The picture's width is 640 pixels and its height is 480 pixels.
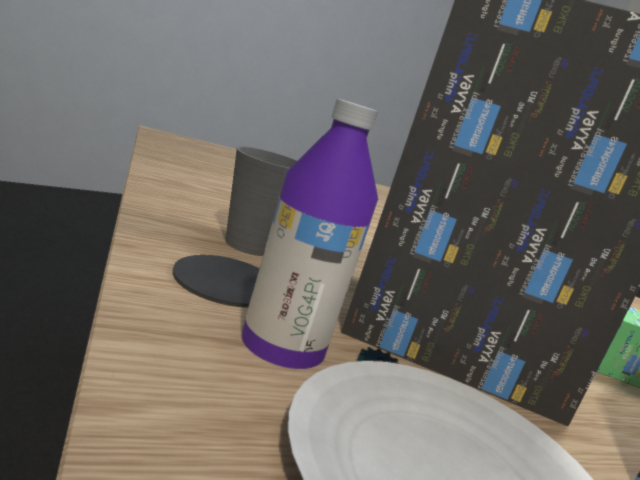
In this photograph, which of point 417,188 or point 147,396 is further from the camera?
point 417,188

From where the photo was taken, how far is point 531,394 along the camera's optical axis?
41.4 centimetres

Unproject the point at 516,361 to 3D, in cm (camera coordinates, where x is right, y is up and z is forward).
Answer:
(15.8, -9.8, 41.2)

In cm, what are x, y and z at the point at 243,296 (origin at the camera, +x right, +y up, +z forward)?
(-6.8, -5.0, 45.2)

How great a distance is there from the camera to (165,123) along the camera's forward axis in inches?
102.93

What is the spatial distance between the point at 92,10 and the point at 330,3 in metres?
1.268

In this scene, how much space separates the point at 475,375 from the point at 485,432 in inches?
2.99

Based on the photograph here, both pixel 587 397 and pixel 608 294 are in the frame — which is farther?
pixel 587 397

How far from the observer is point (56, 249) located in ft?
5.970

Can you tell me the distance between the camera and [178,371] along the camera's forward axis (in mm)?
329

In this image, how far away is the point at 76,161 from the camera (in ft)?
8.029

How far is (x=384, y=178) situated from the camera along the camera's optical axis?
3.651 m

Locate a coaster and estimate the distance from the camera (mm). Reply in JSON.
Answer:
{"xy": [217, 278], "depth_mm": 472}

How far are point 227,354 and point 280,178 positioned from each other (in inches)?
8.89

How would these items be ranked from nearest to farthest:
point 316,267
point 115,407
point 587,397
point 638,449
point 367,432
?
point 115,407, point 367,432, point 316,267, point 638,449, point 587,397

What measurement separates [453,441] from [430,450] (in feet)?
0.082

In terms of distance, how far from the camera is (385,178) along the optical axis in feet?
11.997

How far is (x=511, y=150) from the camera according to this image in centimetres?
38.2
